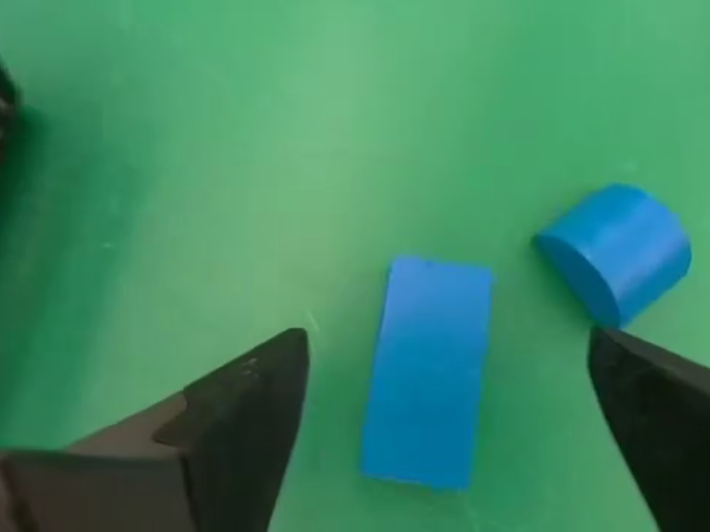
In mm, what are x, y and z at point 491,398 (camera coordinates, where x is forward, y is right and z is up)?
(136, 40, -38)

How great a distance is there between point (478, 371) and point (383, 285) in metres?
0.038

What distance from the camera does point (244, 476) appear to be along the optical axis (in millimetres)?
76

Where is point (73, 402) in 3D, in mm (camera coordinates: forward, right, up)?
(135, -75, -37)

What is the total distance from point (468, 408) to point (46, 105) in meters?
0.150

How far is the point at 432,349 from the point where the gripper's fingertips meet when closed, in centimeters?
1.9

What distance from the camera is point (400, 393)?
12.4 centimetres

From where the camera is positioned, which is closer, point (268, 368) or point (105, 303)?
point (268, 368)

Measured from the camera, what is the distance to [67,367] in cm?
13.7

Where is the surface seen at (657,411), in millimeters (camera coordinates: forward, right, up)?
(75, 51, -25)

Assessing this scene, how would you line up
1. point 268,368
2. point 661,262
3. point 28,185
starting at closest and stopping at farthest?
point 268,368 < point 661,262 < point 28,185

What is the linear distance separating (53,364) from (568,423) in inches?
5.73

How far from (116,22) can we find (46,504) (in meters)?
0.157

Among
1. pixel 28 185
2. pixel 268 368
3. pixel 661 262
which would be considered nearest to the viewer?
pixel 268 368

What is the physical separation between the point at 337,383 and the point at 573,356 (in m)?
0.071

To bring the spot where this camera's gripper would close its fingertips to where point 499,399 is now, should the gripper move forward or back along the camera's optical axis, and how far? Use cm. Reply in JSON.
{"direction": "forward", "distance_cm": 2.8}

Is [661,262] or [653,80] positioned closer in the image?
[661,262]

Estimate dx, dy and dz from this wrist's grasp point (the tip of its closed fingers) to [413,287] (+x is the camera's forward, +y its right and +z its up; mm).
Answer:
(22, -5, 14)

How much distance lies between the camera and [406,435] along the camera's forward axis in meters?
0.122

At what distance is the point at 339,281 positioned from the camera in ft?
0.466

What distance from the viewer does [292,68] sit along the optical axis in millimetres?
154

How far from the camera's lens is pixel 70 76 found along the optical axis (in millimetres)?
152

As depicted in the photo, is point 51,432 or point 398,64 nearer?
point 51,432

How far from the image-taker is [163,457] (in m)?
0.057

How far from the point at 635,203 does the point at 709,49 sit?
8.3 cm

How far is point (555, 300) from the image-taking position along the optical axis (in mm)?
142

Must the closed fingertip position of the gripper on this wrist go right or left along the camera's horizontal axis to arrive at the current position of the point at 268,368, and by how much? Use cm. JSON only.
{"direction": "left", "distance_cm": 3.5}
